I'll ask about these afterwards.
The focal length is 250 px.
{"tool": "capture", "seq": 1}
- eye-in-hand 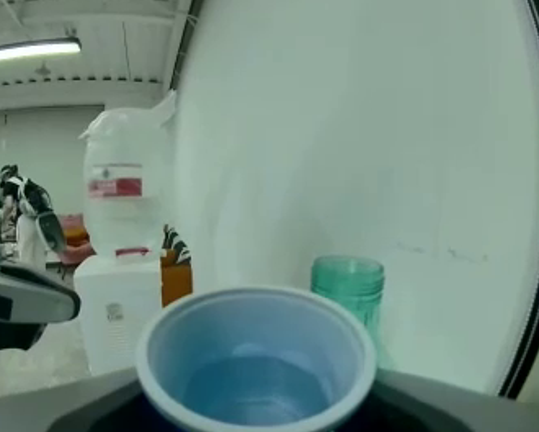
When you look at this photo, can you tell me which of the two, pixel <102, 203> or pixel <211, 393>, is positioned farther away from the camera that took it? I think pixel <102, 203>.
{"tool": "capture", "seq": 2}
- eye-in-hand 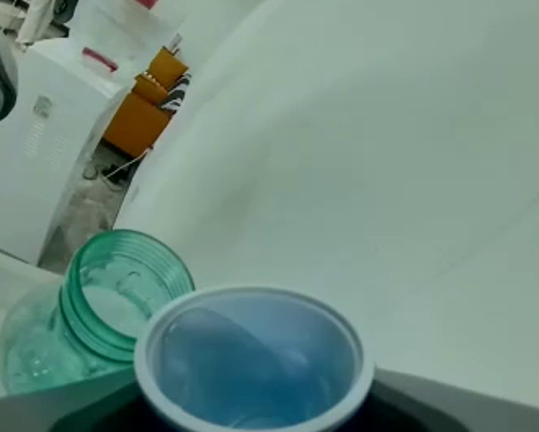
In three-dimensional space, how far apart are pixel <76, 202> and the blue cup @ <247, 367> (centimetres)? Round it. approx 154 cm
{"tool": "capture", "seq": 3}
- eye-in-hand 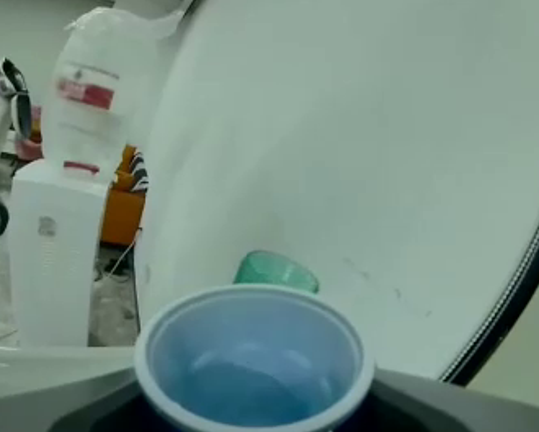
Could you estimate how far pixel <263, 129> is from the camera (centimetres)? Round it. Depth: 51 cm.
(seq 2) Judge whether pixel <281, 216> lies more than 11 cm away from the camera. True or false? true
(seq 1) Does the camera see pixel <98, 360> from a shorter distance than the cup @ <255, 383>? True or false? false
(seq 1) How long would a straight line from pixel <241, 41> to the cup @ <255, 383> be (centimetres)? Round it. Somewhere around 104 cm.
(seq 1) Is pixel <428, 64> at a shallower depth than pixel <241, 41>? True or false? true
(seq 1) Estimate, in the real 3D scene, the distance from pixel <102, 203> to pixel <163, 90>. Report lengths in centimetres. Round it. About 372 cm, straight-line.
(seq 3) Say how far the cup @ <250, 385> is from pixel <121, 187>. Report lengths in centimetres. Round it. Straight line: 192 cm.
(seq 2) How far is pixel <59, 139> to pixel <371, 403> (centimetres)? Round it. About 86 cm.
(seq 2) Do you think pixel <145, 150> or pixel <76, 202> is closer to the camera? Pixel <76, 202>, it seems.
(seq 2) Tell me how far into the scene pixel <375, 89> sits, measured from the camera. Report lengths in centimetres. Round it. Depth: 25 cm.
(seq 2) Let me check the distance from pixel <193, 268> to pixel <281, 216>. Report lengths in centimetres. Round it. About 16 cm, straight-line.
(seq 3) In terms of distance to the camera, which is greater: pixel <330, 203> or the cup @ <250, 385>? Pixel <330, 203>.
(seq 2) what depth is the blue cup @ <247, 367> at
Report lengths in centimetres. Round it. Around 9 cm.
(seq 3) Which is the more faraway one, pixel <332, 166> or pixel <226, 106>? Pixel <226, 106> is the more distant one.
